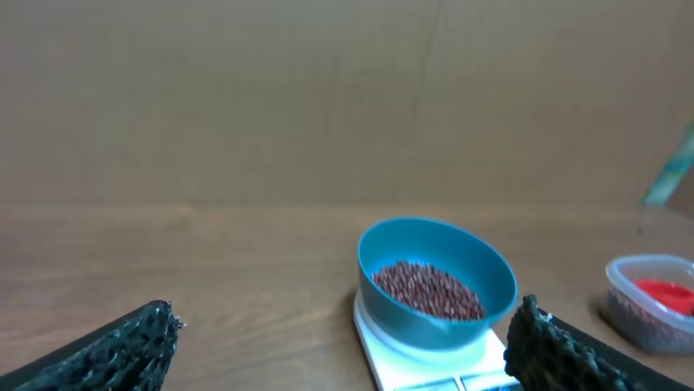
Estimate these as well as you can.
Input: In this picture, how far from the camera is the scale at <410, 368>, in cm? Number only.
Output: 34.7
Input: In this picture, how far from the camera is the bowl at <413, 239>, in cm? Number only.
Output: 45.1
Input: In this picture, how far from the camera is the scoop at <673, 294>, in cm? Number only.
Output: 47.5
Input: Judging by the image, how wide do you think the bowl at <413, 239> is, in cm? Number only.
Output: 16.3
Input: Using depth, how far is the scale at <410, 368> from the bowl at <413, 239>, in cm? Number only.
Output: 15.7
